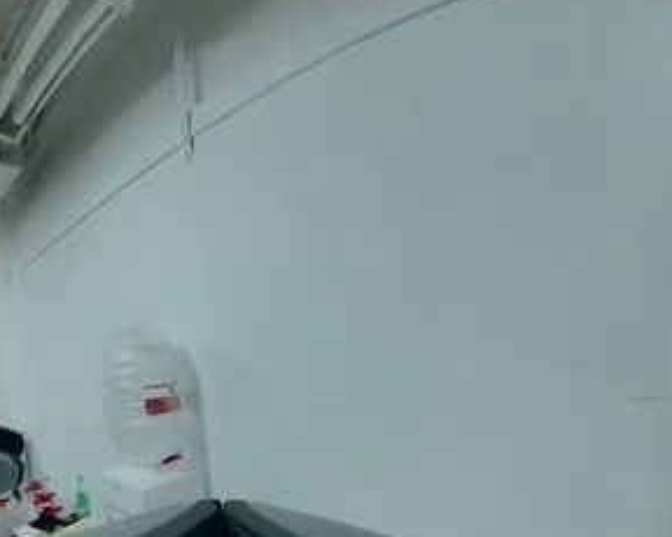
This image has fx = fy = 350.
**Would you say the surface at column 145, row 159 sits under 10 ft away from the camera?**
Yes.

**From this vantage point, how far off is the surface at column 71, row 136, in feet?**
6.6 ft.

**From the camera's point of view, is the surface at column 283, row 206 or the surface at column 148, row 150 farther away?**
The surface at column 148, row 150.

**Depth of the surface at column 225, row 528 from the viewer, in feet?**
0.3 ft.

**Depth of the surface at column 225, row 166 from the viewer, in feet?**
4.1 ft.

